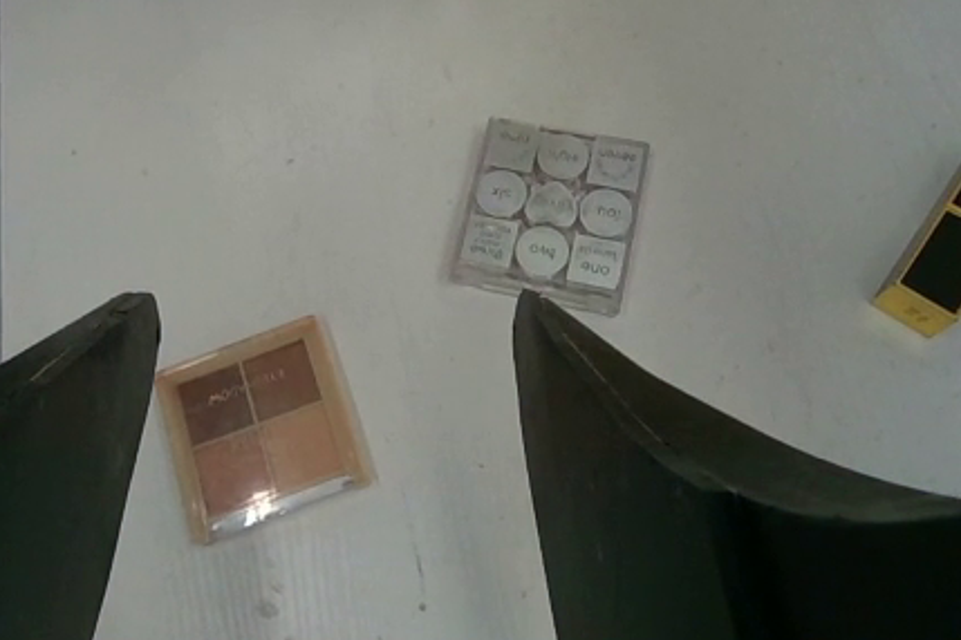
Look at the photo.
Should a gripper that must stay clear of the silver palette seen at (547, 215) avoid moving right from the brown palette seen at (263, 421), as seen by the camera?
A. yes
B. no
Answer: A
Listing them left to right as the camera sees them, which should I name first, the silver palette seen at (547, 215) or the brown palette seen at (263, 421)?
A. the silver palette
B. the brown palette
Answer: B
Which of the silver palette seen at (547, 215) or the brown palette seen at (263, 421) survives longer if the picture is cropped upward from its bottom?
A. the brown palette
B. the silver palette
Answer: B
